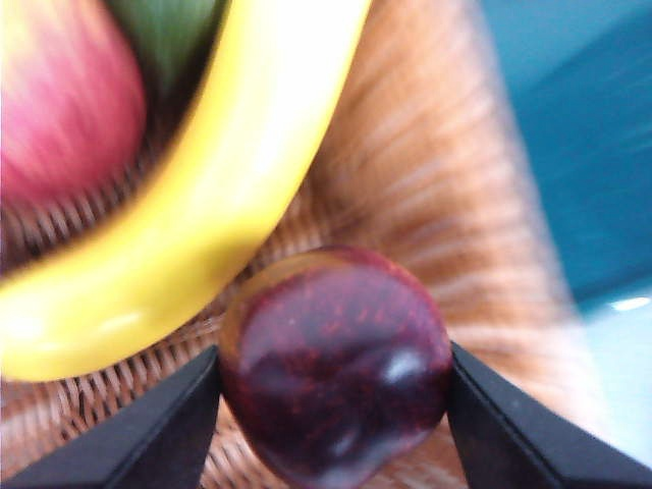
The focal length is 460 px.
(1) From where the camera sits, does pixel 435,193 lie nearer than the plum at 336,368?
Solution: no
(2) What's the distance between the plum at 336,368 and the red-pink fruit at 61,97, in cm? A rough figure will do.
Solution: 10 centimeters
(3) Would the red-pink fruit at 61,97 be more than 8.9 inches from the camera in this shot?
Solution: no
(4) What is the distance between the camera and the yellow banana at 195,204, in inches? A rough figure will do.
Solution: 6 inches
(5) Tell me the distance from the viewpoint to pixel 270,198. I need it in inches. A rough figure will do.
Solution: 6 inches
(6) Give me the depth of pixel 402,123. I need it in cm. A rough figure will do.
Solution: 16 centimeters
